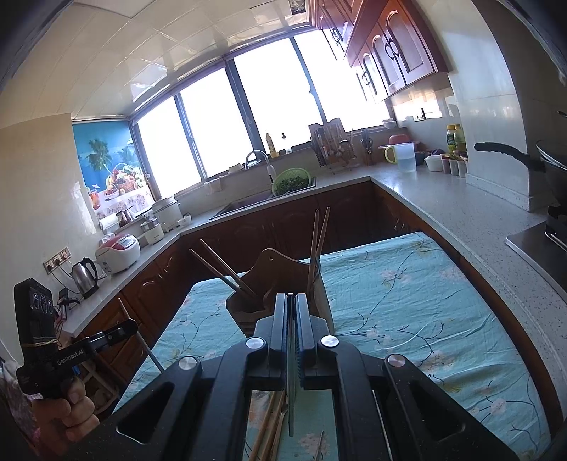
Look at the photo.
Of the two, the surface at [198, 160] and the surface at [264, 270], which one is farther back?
the surface at [198, 160]
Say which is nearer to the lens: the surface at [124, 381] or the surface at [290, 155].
the surface at [124, 381]
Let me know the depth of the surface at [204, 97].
6 ft
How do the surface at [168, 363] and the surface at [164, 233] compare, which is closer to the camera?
the surface at [168, 363]
